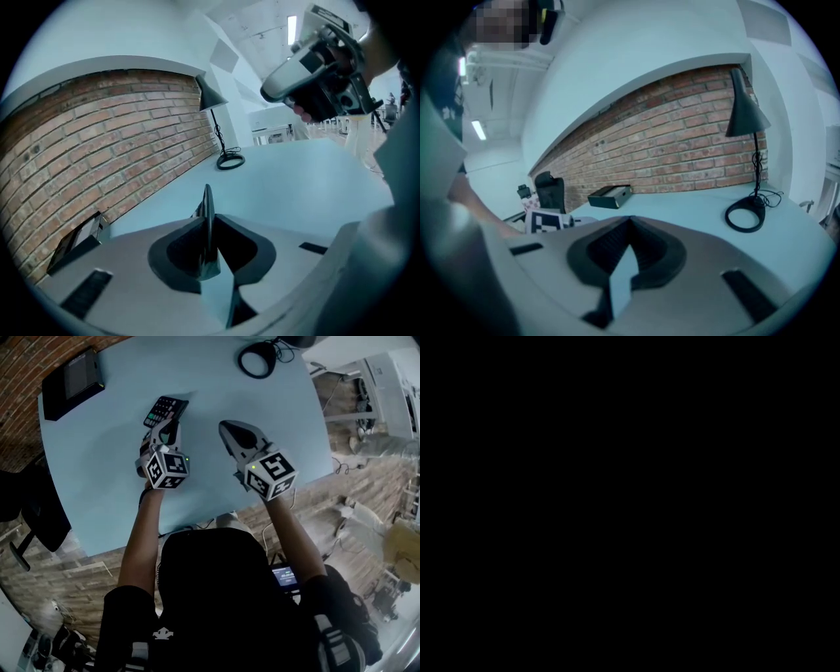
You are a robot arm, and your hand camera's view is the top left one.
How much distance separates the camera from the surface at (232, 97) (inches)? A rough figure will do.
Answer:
around 29 in
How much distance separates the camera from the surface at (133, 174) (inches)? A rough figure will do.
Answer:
around 15 in
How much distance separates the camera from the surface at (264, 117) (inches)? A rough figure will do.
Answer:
around 42 in
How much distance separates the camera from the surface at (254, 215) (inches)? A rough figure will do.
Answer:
around 7 in
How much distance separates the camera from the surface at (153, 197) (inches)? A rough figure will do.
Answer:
around 16 in
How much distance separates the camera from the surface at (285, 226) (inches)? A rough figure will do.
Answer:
around 5 in
